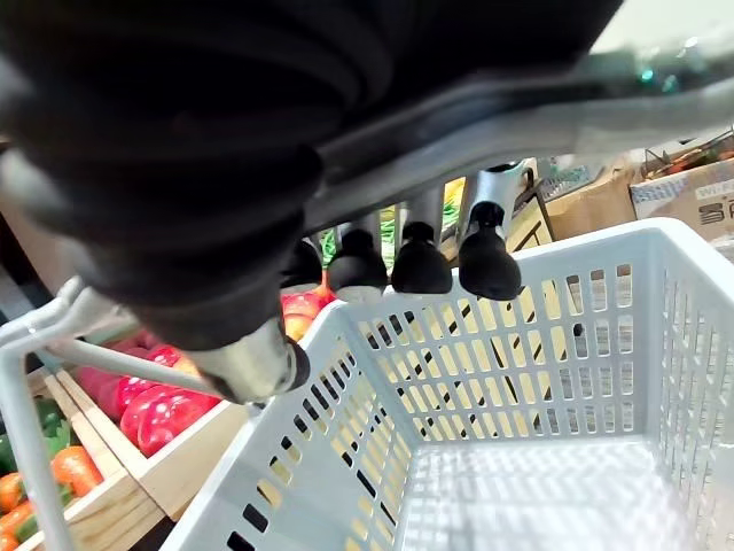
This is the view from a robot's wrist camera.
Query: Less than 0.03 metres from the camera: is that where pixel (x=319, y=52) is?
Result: Nope
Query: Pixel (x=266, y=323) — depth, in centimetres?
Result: The distance between the lens and pixel (x=266, y=323) is 7 centimetres.
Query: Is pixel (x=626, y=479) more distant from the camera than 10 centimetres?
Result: Yep
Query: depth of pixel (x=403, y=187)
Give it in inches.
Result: Measured from the camera, pixel (x=403, y=187) is 3 inches away.
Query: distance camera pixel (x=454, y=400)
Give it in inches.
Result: Pixel (x=454, y=400) lies at roughly 13 inches from the camera.
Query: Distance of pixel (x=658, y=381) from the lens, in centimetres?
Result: The z-distance from the camera to pixel (x=658, y=381) is 25 centimetres.
